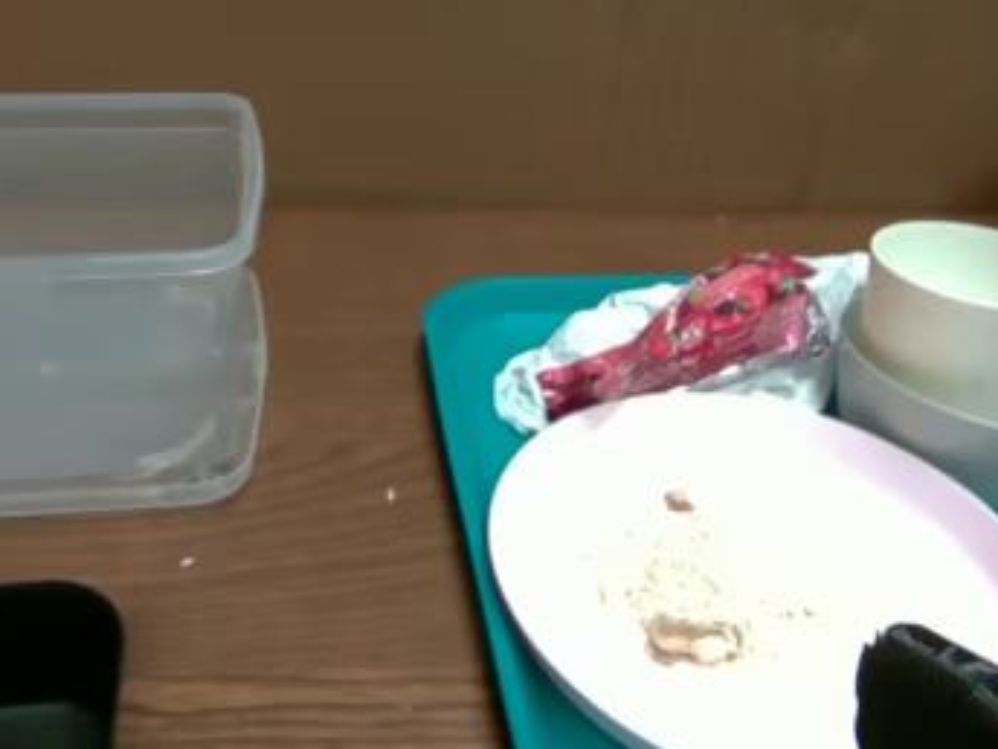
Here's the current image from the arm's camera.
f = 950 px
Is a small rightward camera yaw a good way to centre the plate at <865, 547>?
Yes.
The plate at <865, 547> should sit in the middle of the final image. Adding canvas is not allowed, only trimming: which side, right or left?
Left.
